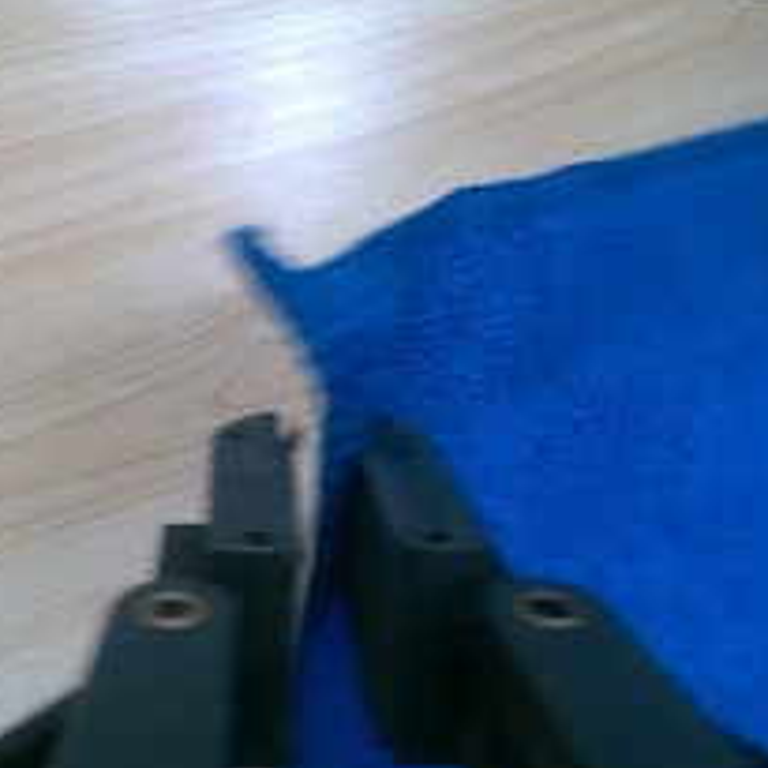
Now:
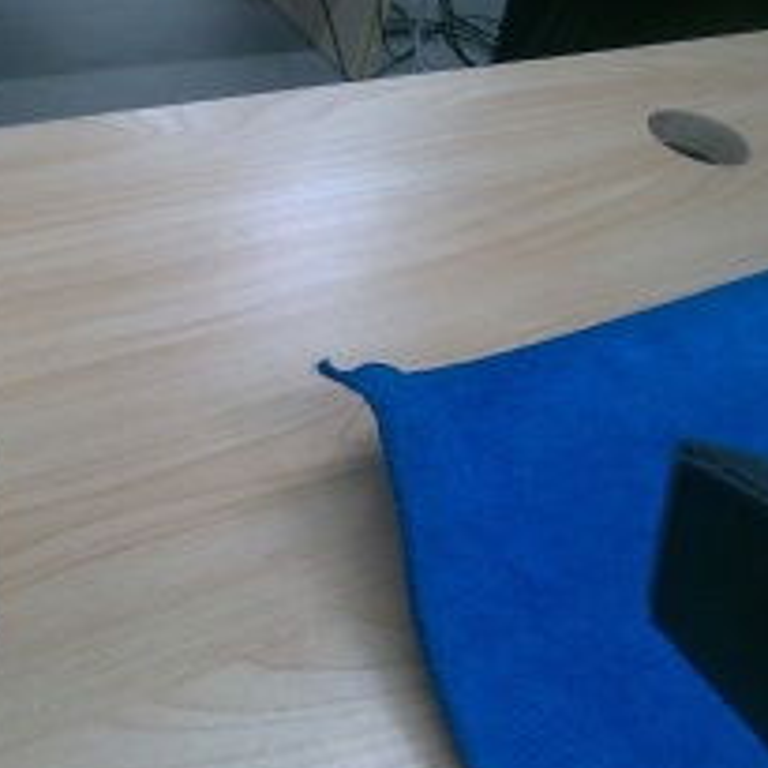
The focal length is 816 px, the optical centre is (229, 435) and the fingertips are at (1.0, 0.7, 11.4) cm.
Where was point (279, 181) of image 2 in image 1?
[164, 30]
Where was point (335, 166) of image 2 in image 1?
[244, 6]
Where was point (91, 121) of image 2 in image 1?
out of view
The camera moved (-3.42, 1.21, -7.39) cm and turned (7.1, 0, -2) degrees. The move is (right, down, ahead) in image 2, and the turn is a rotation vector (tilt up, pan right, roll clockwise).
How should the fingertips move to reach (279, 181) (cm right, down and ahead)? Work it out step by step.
In image 1: (164, 30)
Lens distortion: small
Without the rotation = (164, 30) rotated by (-7.1, 0, 2) degrees = (179, 147)
Shift in x = 179 - 279 = -100 px
Pixels from centre = 179 - 229 = -50 px
Depth = (focal length · move right - pixels from centre · move ahead) / shift = (816 · (-3.42) - (-50) · (-7.39)) / (-100) = (-2790.72 - 369.5) / (-100) = -3160.22 / (-100) = 31.6 cm
Right of the camera = (x - centre x) · depth / focal length = (279 - 229) · 31.6 / 816 = 1.9 cm
Down from the camera = (y - centre y) · depth / focal length = (181 - 435) · 31.6 / 816 = -9.8 cm
From the fingertips = (right, down, depth) - fingertips = (1.9, -9.8, 31.6) - (1.0, 0.7, 11.4) = (0.9, -10.5, 20.2) cm
Would the fingertips close on that exact spot? no
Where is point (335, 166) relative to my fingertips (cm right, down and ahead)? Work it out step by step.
In image 1: (244, 6)
Lens distortion: small
Without the rotation = (244, 6) rotated by (-7.1, 0, 2) degrees = (256, 128)
Shift in x = 256 - 335 = -79 px
Pixels from centre = 256 - 229 = 27 px
Depth = (focal length · move right - pixels from centre · move ahead) / shift = (816 · (-3.42) - 27 · (-7.39)) / (-79) = (-2790.72 - (-199.53)) / (-79) = -2591.19 / (-79) = 32.8 cm
Right of the camera = (x - centre x) · depth / focal length = (335 - 229) · 32.8 / 816 = 4.3 cm
Down from the camera = (y - centre y) · depth / focal length = (166 - 435) · 32.8 / 816 = -10.8 cm
From the fingertips = (right, down, depth) - fingertips = (4.3, -10.8, 32.8) - (1.0, 0.7, 11.4) = (3.3, -11.5, 21.4) cm
Would the fingertips close on that exact spot? no
